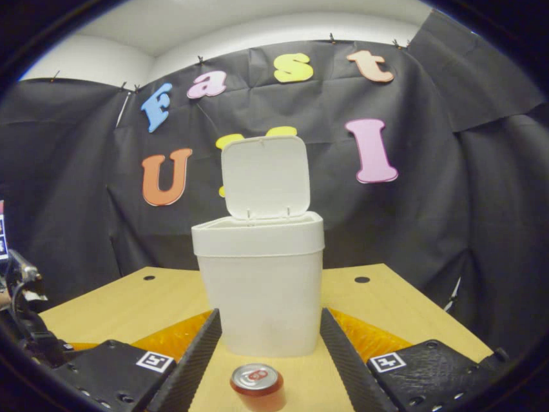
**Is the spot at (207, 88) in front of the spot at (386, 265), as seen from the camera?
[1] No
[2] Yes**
[1]

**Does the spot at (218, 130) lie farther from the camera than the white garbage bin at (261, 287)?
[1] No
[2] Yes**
[2]

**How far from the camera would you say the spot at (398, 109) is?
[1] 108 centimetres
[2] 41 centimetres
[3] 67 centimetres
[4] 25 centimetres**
[3]

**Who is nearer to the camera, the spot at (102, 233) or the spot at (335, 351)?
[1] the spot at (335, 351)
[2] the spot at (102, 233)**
[1]

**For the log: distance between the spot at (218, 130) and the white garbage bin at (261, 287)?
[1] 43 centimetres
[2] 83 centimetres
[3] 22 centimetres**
[2]

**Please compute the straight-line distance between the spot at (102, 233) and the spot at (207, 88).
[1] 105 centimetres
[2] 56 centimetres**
[1]

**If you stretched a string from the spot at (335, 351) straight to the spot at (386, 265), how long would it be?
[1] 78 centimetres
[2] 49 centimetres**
[1]

